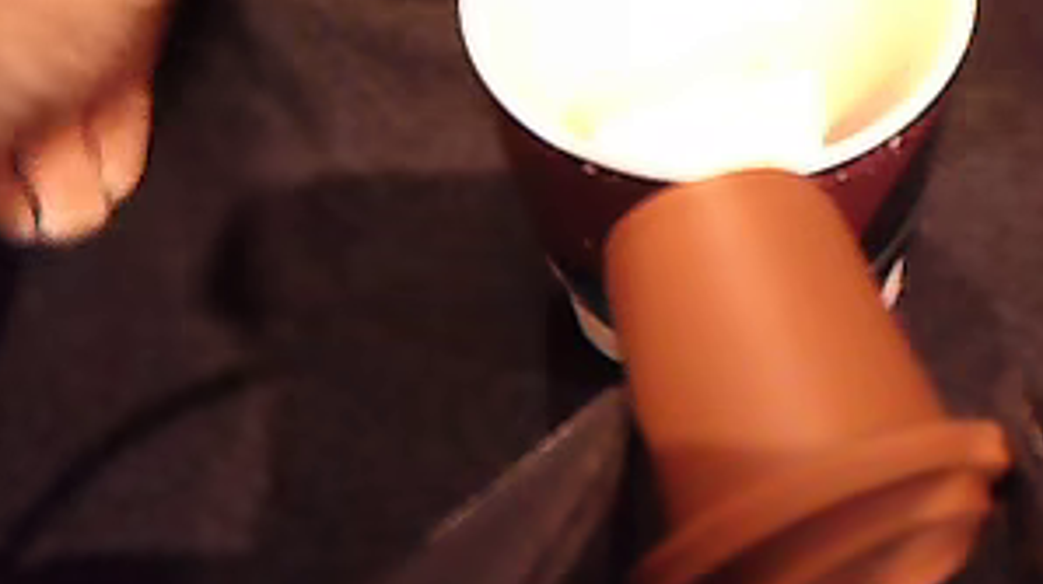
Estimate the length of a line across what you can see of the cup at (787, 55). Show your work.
Actual size ≈ 7.5 cm
Edge pixels: (495, 112), (969, 20)
Size in pixels = √((969 - 495)² + (112 - 20)²) = 483 px
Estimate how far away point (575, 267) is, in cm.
26.5
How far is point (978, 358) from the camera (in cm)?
29.4
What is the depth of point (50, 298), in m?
0.300
